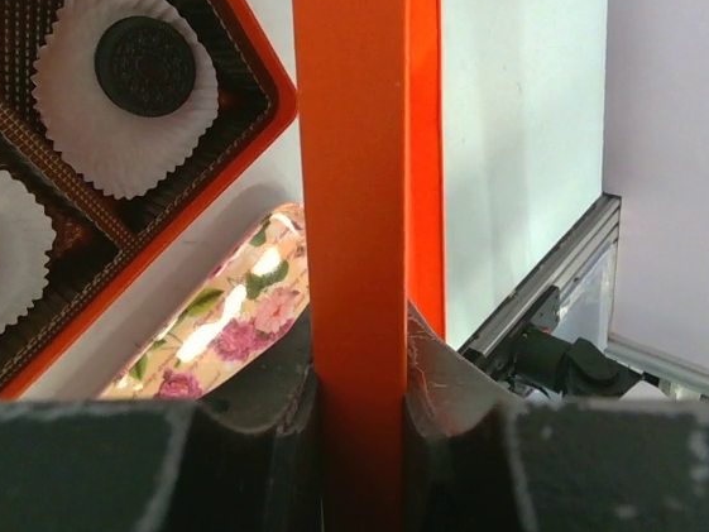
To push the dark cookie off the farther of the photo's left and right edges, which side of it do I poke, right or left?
left
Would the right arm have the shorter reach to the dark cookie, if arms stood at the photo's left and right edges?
no
